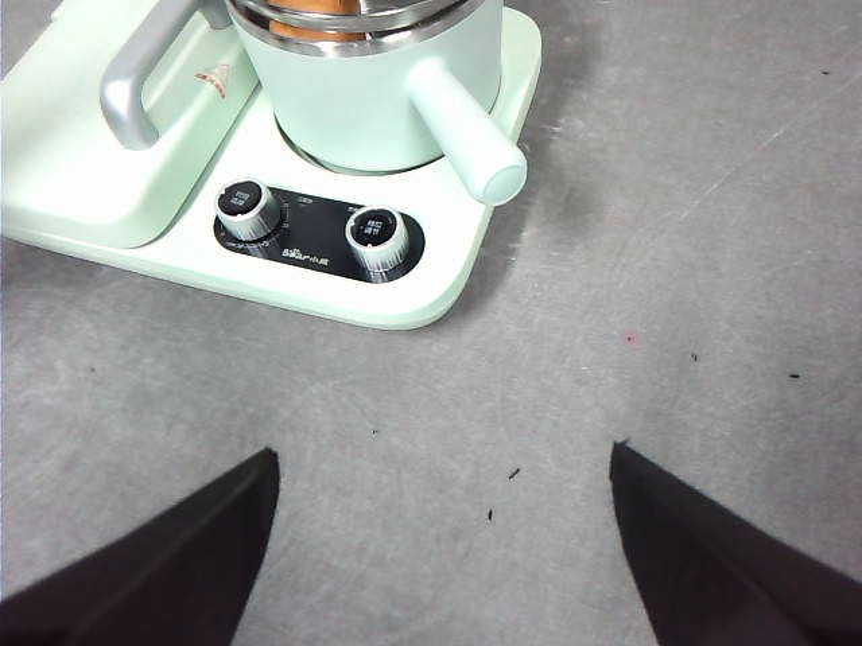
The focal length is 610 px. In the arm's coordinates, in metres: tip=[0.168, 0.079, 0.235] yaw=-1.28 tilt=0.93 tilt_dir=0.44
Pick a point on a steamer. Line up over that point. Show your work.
Steamer: pixel (379, 94)
Going straight down, the gripper lands at: (525, 601)
Gap right in the image ≈ -0.051 m
Gap up in the image ≈ 0.227 m
Image right, in the arm's axes = (cos(yaw), sin(yaw)) = (cos(-1.28), sin(-1.28)) = (0.287, -0.958)
Image up, in the arm's axes = (-sin(yaw), cos(yaw)) = (0.958, 0.287)
Move = gap right * image right + gap up * image up = -0.051 * (0.287, -0.958) + 0.227 * (0.958, 0.287) = (0.203, 0.114) m
Goal = tip + move = (0.168, 0.079) + (0.203, 0.114) = (0.371, 0.193) m
Distance to move = sqrt(0.203^2 + 0.114^2) = 0.233 m
Already lined up (within 0.02 m)? 0.233 >= 0.02, so no
